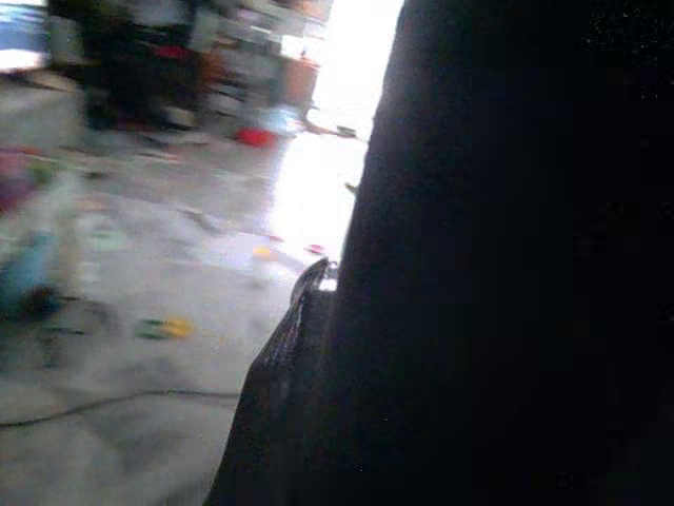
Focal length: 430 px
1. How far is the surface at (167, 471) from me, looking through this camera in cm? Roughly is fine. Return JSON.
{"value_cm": 90}
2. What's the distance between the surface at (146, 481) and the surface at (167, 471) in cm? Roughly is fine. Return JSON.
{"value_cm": 4}
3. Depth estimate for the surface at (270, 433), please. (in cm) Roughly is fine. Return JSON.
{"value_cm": 6}
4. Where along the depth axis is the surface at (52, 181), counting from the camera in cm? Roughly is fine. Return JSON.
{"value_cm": 100}
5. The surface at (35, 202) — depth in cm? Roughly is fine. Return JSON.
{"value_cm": 93}
